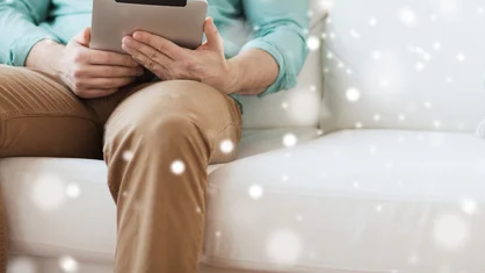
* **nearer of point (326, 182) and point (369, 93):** point (326, 182)
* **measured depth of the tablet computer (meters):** 2.1
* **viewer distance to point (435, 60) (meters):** 2.4
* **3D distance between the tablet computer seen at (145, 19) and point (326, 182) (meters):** 0.4
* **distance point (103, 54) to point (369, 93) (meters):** 0.6
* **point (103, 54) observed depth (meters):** 2.2
